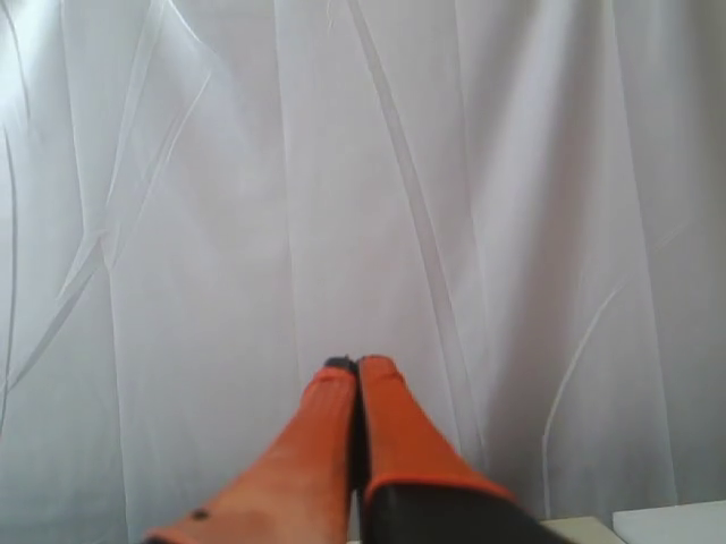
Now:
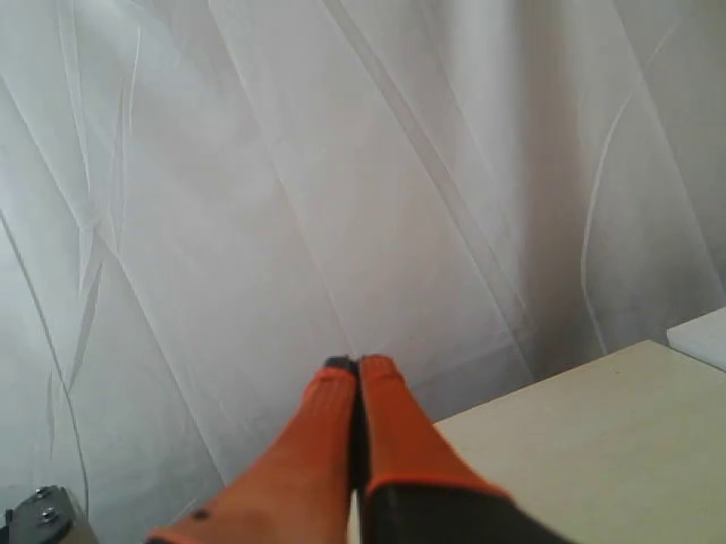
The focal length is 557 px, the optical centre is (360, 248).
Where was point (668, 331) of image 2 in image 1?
[615, 514]
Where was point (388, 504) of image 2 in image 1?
on the gripper
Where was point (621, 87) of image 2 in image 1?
[625, 264]
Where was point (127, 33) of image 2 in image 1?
[197, 75]
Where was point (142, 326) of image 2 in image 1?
[106, 347]
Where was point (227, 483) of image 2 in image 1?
[132, 536]
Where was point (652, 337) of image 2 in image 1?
[598, 515]
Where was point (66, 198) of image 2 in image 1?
[82, 202]
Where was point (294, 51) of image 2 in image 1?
[341, 139]
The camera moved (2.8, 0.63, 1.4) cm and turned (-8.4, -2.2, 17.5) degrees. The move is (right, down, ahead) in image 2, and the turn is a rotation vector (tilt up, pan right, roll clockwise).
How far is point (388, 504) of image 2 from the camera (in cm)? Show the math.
Match in image 1: it moves with the camera, so can't triangulate
Depth: about 6.7 cm
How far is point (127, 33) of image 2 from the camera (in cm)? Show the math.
Match in image 1: (197, 75)
Lens distortion: small
Corrected for the turn = (197, 75) rotated by (8.4, 2.2, -17.5) degrees = (153, 42)
Parallax in x = 153 - 127 = 26 px
Pixels from centre = 153 - 360 = -207 px
Depth = (focal length * move right - pixels from centre * move ahead) / parallax = (557 * 2.8 - (-207) * 1.4) / 26 = (1559.6 - (-289.8)) / 26 = 1849.4 / 26 = 71.1 cm
